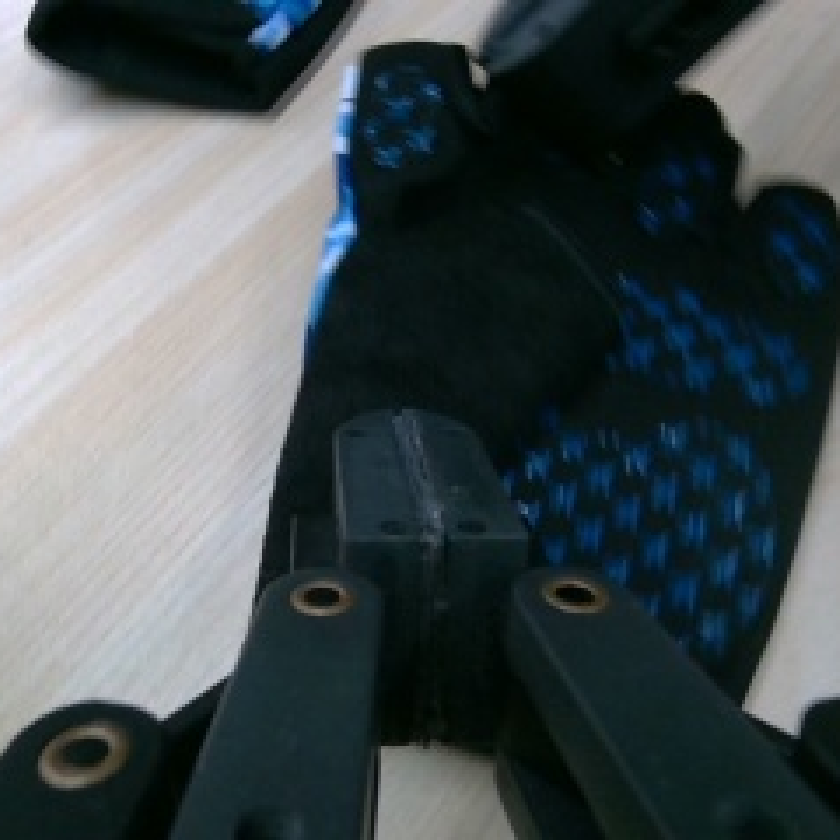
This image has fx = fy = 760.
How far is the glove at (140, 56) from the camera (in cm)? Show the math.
Physical size ≈ 6.8 cm
Edge pixels: (47, 56), (313, 56)
Apparent size = 313 - 47 = 266 px
Depth = focal length × physical size / apparent size = 760 × 6.8 / 266 = 19.4 cm
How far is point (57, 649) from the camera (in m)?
0.127
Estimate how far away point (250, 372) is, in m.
0.154
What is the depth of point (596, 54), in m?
0.102
